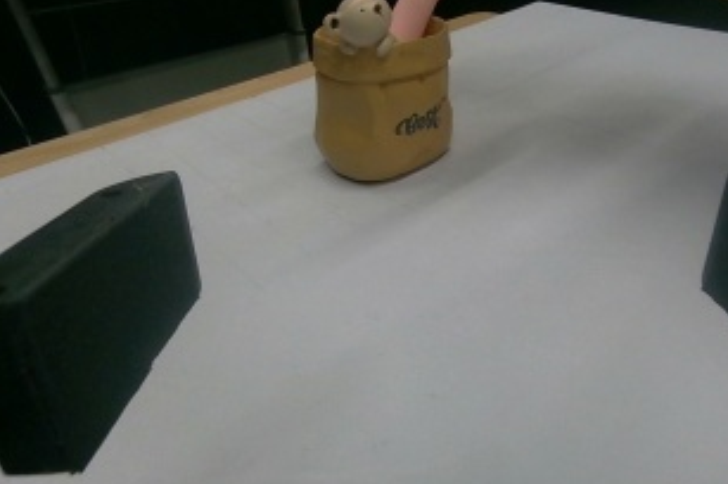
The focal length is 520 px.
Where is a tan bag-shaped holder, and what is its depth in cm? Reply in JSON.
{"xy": [385, 110], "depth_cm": 27.5}
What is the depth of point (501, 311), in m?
0.211
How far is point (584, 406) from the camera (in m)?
0.172
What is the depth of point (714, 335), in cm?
19.5
